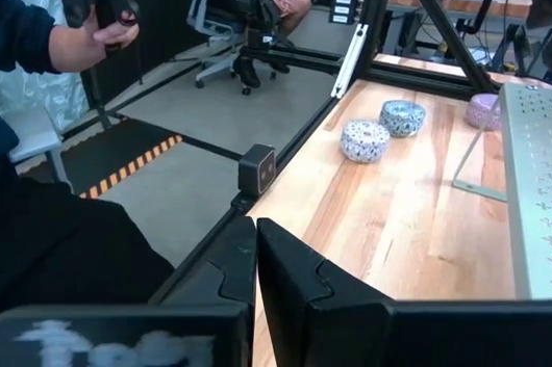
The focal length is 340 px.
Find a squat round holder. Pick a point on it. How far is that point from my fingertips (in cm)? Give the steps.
Where the fingertips would meet: pixel (261, 237), depth ≈ 10.9 cm
Squat round holder: pixel (364, 142), depth ≈ 44.4 cm
Forward = object depth − fingertip depth = 44.4 − 10.9 = 33.5 cm
Right of the fingertips ≈ 16.8 cm
Down from the fingertips ≈ -6.7 cm
Straight-line distance = √(forward² + right² + down²) = √(33.5² + 16.8² + (-6.7)²) = 38.1 cm
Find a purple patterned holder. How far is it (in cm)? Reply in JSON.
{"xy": [482, 102], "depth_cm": 53.0}
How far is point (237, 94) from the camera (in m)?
2.551
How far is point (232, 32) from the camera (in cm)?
230.8
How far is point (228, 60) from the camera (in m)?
2.693
